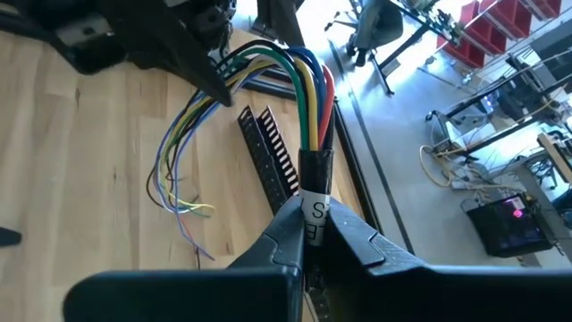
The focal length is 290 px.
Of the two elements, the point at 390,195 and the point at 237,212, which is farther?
the point at 390,195

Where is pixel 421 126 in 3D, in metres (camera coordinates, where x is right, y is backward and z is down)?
(1.533, -3.257, -0.397)

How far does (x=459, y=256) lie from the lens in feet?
8.14

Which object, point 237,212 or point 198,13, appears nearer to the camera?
point 198,13

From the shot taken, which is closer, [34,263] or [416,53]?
[34,263]

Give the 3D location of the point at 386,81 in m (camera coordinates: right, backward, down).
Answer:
(1.129, -3.232, -0.895)

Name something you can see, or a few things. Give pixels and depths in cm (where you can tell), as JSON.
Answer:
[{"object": "black-sheathed cord", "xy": [315, 170]}, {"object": "white label", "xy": [315, 213], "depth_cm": 8.7}]

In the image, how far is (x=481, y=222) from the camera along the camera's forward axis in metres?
2.78

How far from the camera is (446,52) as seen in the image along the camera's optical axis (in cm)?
449.0

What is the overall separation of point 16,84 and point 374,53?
3325 mm

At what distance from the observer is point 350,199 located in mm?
639

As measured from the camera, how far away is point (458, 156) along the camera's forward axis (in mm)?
3272

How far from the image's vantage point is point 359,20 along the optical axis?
294.9cm

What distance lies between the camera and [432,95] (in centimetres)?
385.0

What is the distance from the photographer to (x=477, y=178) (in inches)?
127.26

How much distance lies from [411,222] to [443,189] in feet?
2.61

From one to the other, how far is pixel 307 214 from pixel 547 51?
3.57 m

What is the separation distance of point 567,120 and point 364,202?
3.18 metres
